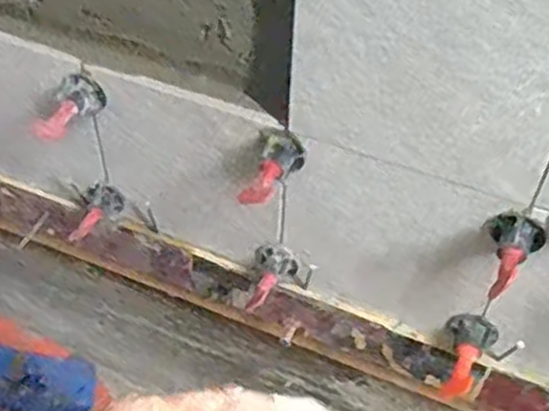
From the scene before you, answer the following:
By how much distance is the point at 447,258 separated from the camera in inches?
18.47

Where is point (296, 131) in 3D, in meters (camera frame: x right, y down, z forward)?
(0.013, -0.045, 0.448)

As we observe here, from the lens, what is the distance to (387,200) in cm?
45.9

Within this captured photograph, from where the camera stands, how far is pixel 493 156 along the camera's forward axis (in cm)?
40.0

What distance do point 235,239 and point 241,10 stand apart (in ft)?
0.617

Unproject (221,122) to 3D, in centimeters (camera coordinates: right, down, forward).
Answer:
(-3.5, -5.3, 47.3)

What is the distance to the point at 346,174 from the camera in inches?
18.16

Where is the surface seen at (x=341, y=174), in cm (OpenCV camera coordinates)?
(4.3, -1.9, 46.3)

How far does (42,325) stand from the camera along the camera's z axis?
892mm

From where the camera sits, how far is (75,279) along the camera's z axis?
2.533ft

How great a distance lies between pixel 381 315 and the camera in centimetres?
53.1

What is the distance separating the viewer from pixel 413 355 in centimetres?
54.3

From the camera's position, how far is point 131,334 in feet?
2.612

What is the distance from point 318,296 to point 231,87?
0.176 metres
